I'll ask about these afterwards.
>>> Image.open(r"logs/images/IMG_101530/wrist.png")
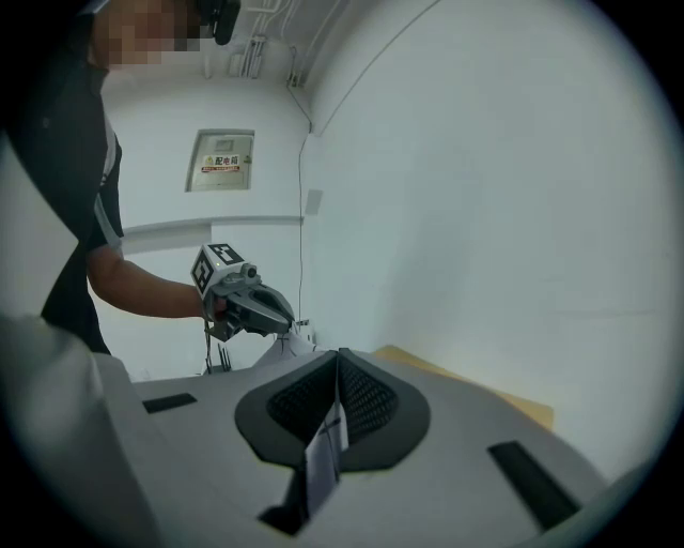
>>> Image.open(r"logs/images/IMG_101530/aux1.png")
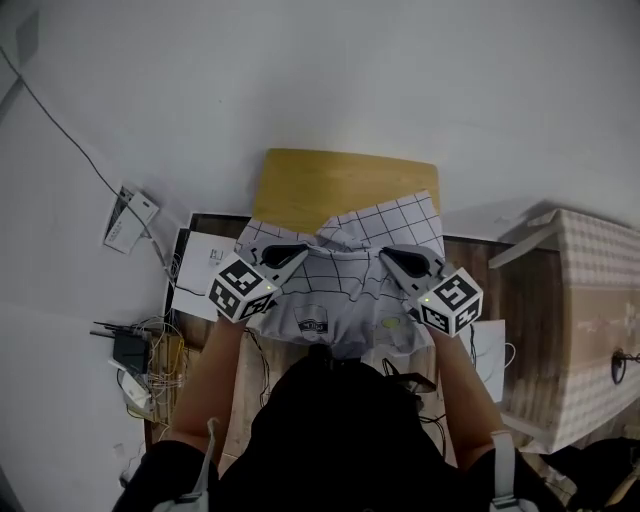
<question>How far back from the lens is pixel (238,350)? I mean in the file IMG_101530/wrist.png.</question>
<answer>Somewhere near 959mm.</answer>
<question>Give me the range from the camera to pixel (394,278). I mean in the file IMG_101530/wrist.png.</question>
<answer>Somewhere near 558mm.</answer>
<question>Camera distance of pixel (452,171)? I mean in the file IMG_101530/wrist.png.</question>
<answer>345mm or so.</answer>
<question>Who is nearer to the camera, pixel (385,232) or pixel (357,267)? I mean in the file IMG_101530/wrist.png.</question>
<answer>Pixel (385,232), by the look of it.</answer>
